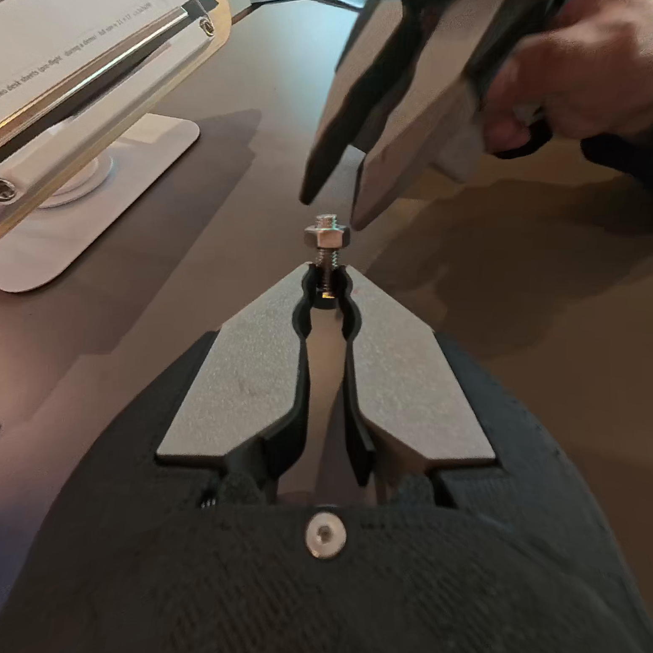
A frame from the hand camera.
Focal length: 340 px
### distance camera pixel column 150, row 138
328 mm

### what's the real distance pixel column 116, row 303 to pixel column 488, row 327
246 mm

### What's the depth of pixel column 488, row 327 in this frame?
201 mm

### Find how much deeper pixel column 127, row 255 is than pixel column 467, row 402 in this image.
183 mm

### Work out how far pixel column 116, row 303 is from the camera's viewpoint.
238 mm

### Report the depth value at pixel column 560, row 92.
151 mm

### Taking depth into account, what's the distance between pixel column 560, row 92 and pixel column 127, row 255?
291 mm

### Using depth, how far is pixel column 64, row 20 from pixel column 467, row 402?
294 mm

